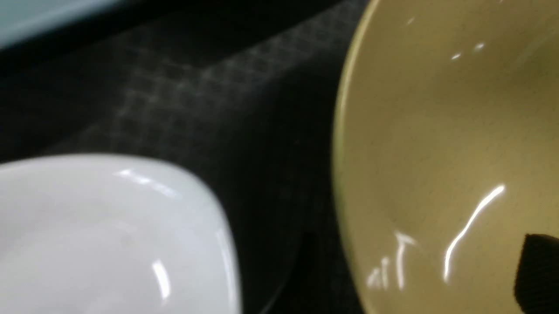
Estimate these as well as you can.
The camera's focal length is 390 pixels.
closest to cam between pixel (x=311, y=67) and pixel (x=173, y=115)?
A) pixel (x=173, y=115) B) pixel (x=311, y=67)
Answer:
A
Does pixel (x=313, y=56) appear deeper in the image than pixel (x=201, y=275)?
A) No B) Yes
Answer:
B
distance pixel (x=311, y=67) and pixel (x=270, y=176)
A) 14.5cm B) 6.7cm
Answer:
B
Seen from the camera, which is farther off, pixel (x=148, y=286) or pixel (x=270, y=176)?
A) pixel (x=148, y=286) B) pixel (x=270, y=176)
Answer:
B
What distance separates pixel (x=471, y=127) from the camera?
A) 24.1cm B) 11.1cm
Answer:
A
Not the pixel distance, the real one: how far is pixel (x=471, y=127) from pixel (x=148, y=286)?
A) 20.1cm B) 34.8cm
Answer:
A
